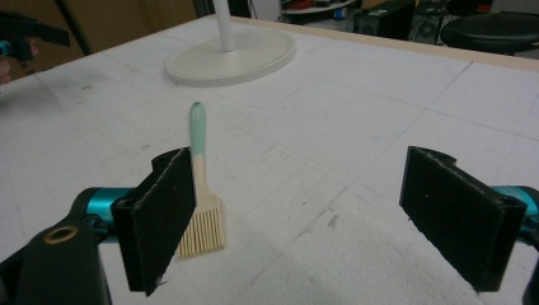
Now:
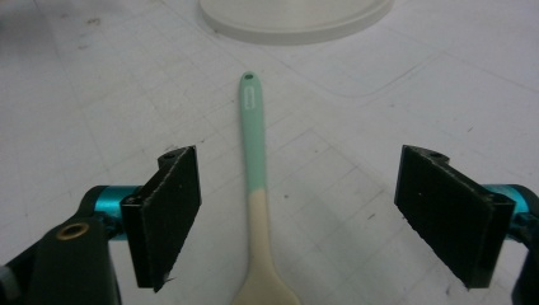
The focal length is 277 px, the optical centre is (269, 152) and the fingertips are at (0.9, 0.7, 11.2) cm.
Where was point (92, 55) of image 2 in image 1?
[87, 106]
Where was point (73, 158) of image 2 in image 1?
[78, 161]
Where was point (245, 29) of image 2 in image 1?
[195, 79]
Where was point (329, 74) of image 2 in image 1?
[249, 97]
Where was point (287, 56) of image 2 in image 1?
[224, 92]
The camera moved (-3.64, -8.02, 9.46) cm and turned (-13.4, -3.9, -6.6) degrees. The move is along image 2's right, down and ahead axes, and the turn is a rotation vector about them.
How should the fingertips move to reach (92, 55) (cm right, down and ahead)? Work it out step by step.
Match in image 1: (87, 106)
Lens distortion: small
With the camera's turn undone = (87, 106) rotated by (13.4, 3.9, 6.6) degrees = (111, 18)
Parallax in y = 18 - 55 = -37 px
Pixels from centre = 18 - 152 = -134 px
Depth = (focal length * move down - pixels from centre * move ahead) / parallax = (277 * (-8.02) - (-134) * 9.46) / (-37) = (-2221.54 - (-1267.64)) / (-37) = -953.9 / (-37) = 25.8 cm
Right of the camera: about -16.7 cm
Down from the camera: about -9.1 cm
From the fingertips = (right, down, depth) - fingertips = (-16.7, -9.1, 25.8) - (0.9, 0.7, 11.2) = (-17.6, -9.8, 14.6) cm
Would closing now pinch that exact spot? no
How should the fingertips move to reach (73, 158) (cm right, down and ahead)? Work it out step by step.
Match in image 1: (78, 161)
Lens distortion: small
With the camera's turn undone = (78, 161) rotated by (13.4, 3.9, 6.6) degrees = (104, 76)
Parallax in y = 76 - 158 = -82 px
Pixels from centre = 76 - 152 = -76 px
Depth = (focal length * move down - pixels from centre * move ahead) / parallax = (277 * (-8.02) - (-76) * 9.46) / (-82) = (-2221.54 - (-718.96)) / (-82) = -1502.58 / (-82) = 18.3 cm
Right of the camera: about -13.1 cm
Down from the camera: about 0.4 cm
From the fingertips = (right, down, depth) - fingertips = (-13.1, 0.4, 18.3) - (0.9, 0.7, 11.2) = (-14.0, -0.3, 7.1) cm
Would closing now pinch that exact spot? no
